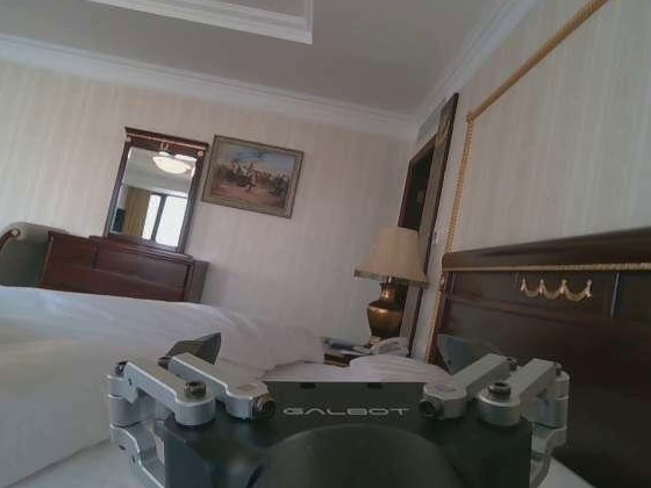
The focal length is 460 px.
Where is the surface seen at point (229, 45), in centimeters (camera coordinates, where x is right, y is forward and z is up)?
(-69.3, 323.7, 143.3)

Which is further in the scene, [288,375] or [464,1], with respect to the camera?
[464,1]

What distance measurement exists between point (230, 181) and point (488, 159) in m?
2.37

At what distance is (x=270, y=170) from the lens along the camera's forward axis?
12.718 ft

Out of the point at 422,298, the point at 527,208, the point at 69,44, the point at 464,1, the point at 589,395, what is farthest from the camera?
the point at 69,44

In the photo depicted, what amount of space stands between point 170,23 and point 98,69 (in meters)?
1.20

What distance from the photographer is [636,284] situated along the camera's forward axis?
37.47 inches

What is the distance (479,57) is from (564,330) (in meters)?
1.89

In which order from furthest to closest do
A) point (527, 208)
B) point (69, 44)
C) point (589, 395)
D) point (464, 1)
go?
point (69, 44) > point (464, 1) > point (527, 208) > point (589, 395)

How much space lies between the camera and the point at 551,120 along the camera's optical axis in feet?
5.06

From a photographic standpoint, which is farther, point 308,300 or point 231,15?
point 308,300

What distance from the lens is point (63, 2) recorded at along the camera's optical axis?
118.97 inches

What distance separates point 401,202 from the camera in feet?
12.79

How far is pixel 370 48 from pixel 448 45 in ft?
1.62

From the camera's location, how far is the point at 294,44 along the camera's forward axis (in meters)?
3.06

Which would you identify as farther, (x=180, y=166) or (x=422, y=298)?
(x=180, y=166)

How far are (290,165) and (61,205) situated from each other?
6.492 ft

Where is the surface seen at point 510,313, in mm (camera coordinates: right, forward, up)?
(590, 1473, -220)

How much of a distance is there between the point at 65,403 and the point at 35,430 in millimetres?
70

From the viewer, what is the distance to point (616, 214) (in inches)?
43.91

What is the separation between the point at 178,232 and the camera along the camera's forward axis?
3788 mm

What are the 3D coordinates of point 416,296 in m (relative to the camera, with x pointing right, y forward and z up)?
(0.547, 2.771, -0.318)

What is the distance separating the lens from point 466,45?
2.68 metres
